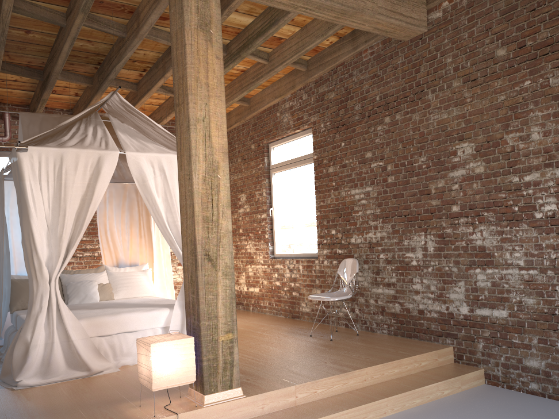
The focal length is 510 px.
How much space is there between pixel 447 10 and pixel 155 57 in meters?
3.51

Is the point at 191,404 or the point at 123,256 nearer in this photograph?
the point at 191,404

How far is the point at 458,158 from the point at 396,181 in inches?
33.8

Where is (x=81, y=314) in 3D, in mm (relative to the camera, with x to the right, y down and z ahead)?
(-2004, 1075, 5221)

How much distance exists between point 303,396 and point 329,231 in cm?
298

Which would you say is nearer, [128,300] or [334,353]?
[334,353]

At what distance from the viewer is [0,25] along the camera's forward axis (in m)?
5.00

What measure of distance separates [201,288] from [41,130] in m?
3.00

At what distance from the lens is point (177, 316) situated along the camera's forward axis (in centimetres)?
529

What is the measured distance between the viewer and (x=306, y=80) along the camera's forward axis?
693cm

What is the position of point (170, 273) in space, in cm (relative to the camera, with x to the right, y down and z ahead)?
(-145, 86, 681)

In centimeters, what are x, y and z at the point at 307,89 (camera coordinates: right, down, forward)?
(38, -162, 702)

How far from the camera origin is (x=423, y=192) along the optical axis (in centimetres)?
523

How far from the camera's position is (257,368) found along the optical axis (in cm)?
451

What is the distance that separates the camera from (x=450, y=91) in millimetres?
4957

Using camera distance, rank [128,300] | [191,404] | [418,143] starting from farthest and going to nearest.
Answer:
[128,300]
[418,143]
[191,404]

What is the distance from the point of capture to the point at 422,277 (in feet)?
17.1

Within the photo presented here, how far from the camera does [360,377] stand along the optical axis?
422 cm

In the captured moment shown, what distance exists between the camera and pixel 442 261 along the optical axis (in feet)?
16.4

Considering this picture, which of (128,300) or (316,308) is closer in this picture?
(128,300)

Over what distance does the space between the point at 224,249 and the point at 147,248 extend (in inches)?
159

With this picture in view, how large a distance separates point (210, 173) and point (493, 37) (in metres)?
2.85

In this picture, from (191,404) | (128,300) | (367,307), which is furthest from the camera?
(128,300)
